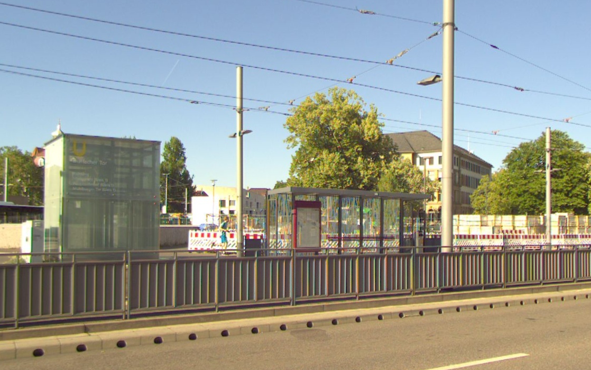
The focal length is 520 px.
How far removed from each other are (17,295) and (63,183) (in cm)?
1121

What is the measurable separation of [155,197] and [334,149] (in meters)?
53.3

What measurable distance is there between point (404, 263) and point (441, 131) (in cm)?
297

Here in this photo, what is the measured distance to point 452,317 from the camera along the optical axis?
897 centimetres

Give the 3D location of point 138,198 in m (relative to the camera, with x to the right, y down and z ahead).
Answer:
(-5.73, 0.48, 18.80)

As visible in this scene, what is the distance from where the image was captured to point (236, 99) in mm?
20414

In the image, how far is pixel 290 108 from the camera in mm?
77806

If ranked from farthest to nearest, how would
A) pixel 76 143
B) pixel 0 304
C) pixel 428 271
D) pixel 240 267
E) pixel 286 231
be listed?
pixel 286 231, pixel 76 143, pixel 428 271, pixel 240 267, pixel 0 304

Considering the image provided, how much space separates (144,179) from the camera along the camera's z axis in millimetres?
18806

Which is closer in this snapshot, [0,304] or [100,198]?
[0,304]

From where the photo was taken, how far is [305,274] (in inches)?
359

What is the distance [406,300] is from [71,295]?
6134 millimetres

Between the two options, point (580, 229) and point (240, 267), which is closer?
point (240, 267)

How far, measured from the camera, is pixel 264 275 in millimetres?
8774

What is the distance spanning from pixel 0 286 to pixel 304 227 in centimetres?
1568

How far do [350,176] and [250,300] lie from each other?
63.8 meters

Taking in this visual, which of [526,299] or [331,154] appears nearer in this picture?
[526,299]

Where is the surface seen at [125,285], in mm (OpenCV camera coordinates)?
(-2491, 1411, 7498)

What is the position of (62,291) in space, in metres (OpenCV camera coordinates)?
(-3.21, 1.41, 7.06)

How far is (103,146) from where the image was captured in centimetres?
1791

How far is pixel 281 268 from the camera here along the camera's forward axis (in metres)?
8.90

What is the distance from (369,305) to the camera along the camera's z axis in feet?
30.9

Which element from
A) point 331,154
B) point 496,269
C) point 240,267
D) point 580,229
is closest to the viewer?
point 240,267
